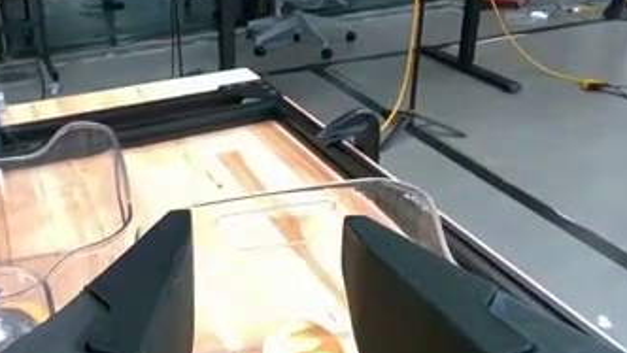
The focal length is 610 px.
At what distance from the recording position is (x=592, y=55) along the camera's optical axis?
3720mm

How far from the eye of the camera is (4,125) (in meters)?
0.636

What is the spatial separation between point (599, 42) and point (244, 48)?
85.74 inches

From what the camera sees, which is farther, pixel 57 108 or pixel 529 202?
pixel 529 202

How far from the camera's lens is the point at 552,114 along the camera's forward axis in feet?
9.722

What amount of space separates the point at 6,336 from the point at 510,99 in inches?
118.13

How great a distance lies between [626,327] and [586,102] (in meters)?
1.624

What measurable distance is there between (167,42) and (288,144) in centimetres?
309.7

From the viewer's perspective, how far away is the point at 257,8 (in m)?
3.571

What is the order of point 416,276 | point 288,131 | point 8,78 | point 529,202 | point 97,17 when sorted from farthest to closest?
1. point 97,17
2. point 8,78
3. point 529,202
4. point 288,131
5. point 416,276

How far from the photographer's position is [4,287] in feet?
1.420

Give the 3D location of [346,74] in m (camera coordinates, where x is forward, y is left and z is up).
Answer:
(3.361, -0.172, 0.559)

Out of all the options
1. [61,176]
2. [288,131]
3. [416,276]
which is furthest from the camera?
[288,131]

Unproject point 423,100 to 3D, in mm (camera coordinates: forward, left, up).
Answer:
(3066, -528, 373)

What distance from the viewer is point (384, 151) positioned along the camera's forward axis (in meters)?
2.596

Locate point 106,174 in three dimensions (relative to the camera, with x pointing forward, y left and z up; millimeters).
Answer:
(584, 204, 1)

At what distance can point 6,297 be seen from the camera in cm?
42.3

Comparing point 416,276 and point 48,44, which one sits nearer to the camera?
point 416,276

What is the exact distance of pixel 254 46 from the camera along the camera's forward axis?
3437 mm

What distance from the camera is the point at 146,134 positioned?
658mm

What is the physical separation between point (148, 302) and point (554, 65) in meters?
3.778

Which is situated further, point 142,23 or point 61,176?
point 142,23

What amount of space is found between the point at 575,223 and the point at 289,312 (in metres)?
1.955
